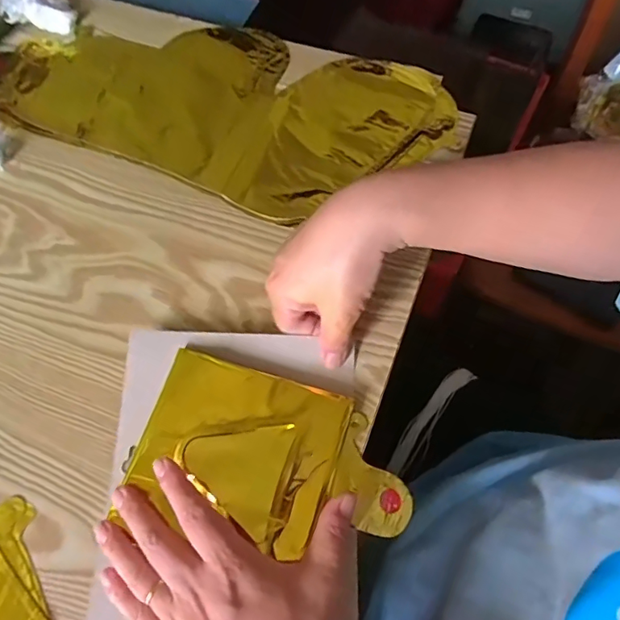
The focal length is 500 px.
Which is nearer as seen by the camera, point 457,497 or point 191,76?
point 457,497

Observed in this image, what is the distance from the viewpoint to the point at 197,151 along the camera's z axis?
0.461m

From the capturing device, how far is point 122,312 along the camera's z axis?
0.393 meters

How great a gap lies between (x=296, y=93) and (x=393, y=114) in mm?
94

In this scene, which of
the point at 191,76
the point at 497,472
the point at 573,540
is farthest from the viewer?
the point at 191,76

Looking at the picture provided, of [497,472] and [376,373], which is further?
[497,472]

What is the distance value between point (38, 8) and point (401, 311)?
0.505 m

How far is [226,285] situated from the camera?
403 mm

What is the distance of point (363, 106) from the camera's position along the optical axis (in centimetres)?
49.0

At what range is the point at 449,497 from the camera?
42.2cm

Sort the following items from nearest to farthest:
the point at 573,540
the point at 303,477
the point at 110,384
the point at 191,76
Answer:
the point at 573,540, the point at 303,477, the point at 110,384, the point at 191,76

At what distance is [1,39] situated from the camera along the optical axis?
54.7 cm

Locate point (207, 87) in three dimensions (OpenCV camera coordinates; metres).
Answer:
(-0.102, -0.220, 0.508)

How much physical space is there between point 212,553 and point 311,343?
0.156 meters

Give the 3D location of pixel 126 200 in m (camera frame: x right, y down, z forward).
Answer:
(-0.162, -0.097, 0.446)

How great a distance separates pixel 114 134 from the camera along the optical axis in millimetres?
479

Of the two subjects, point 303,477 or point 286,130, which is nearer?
point 303,477

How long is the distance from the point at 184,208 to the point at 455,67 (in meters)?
0.623

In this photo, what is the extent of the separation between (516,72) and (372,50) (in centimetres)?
24.8

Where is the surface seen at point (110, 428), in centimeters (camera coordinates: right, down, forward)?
(-14.1, 8.4, 34.9)

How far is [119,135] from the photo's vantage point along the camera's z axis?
1.572 feet

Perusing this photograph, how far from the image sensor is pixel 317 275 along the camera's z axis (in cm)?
31.0

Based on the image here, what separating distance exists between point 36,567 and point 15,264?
0.239 m
